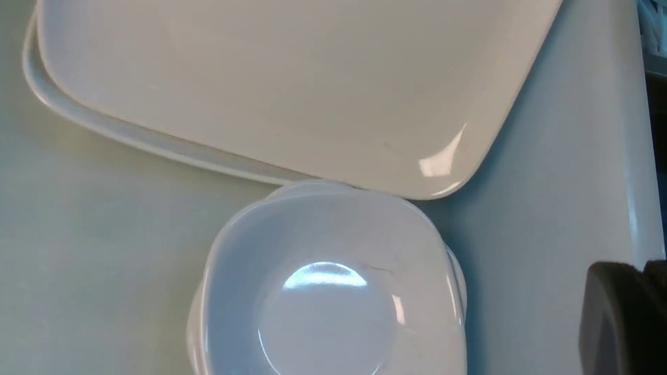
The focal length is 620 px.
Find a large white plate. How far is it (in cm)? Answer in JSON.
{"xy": [295, 32], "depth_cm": 38.5}
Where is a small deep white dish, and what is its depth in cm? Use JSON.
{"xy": [330, 302], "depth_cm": 33.6}
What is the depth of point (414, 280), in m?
0.34
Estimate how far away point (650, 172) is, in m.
0.27
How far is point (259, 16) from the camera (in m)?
0.38
